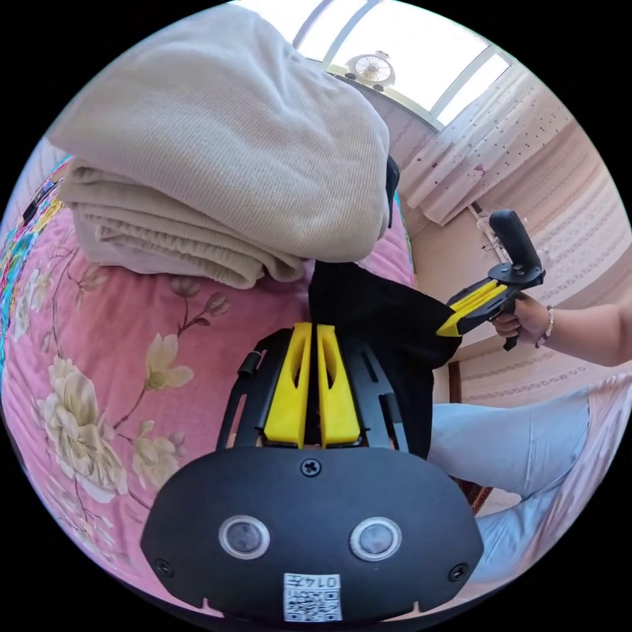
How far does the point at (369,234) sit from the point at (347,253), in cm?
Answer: 2.7 centimetres
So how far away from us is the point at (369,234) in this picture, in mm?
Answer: 154 millimetres
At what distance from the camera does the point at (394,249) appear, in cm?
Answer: 39.5 centimetres
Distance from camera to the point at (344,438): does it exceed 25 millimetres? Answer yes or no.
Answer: Yes
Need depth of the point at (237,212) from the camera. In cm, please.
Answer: 10.8 centimetres
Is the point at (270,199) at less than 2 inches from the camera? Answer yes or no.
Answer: No
